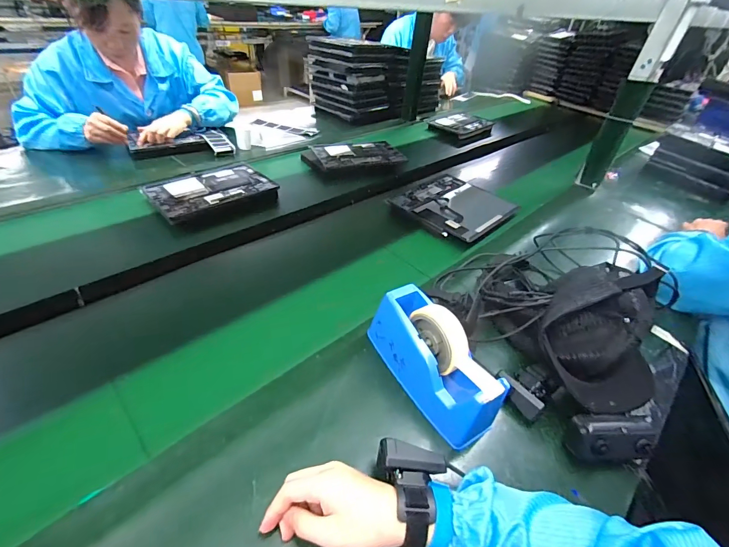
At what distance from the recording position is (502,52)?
196.5 cm

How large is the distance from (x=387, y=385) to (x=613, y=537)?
0.270 metres

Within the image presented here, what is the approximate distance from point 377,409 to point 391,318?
11.9 cm

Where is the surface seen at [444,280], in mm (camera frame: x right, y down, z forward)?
(149, 14, 671)

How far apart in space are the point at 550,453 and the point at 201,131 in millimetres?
1142

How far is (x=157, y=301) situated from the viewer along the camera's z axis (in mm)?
718

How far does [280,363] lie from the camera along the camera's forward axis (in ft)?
2.063

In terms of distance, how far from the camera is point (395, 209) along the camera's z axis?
841 millimetres

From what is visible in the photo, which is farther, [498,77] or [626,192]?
[498,77]

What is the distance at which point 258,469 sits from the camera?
1.303ft

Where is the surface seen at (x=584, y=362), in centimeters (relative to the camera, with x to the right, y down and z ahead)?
(29.7, 12.0, 48.5)

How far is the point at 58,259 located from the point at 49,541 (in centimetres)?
83.9

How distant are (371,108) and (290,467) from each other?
4.113 ft

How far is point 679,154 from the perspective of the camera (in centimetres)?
116.1

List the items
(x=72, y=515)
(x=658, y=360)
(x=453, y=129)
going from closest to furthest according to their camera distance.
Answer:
1. (x=72, y=515)
2. (x=658, y=360)
3. (x=453, y=129)

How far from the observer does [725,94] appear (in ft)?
5.923

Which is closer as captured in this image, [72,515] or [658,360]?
[72,515]

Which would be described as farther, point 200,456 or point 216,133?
point 216,133

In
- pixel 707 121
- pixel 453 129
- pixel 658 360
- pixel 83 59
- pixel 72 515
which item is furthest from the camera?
pixel 707 121

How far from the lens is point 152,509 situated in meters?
0.356

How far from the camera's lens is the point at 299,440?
0.425 m

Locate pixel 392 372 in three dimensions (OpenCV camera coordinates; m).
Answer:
(0.039, 0.139, 0.505)

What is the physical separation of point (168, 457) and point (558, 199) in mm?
1168
